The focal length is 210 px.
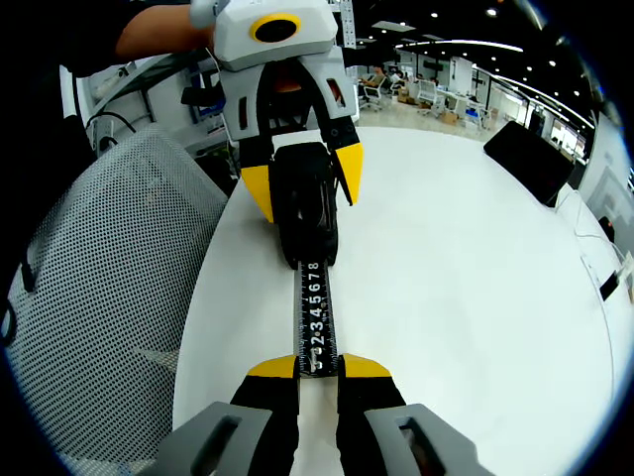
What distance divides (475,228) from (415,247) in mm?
89

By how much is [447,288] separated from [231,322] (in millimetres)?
179

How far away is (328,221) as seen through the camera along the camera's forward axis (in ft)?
0.49

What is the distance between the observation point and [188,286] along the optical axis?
0.20 meters

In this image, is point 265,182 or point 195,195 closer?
point 265,182

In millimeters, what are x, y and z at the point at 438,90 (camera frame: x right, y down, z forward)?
(2350, -3161, 2719)

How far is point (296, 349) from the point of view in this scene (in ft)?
0.44

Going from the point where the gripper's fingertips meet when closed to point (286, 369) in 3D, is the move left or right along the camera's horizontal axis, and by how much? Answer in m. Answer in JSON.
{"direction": "left", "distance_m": 0.018}

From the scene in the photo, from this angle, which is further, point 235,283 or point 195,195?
point 195,195

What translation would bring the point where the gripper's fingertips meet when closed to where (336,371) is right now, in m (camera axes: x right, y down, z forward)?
(0.006, 0.009, -0.017)

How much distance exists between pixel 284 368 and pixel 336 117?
156 mm

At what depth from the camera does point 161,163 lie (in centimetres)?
19.0

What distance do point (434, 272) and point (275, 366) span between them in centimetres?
14.7

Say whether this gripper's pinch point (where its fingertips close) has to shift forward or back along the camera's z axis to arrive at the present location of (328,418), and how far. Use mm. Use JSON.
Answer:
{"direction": "back", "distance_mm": 25}

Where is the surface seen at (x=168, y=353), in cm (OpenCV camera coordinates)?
(-14.8, 10.1, 14.9)

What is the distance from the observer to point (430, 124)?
2654mm

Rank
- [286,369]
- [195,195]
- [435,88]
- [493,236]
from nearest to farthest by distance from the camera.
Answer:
[286,369] < [493,236] < [195,195] < [435,88]

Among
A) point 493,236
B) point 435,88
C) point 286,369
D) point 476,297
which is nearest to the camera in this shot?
point 286,369

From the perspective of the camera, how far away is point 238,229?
22.2cm

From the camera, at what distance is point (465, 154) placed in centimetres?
32.1

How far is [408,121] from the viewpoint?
8.879ft

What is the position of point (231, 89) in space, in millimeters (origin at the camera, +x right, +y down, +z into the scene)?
(-65, -119, 111)

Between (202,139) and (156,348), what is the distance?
1122mm

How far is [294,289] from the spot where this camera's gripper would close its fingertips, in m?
0.05

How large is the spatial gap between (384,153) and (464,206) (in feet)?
0.55

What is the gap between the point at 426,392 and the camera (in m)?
0.10

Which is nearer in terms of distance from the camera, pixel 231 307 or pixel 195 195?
pixel 231 307
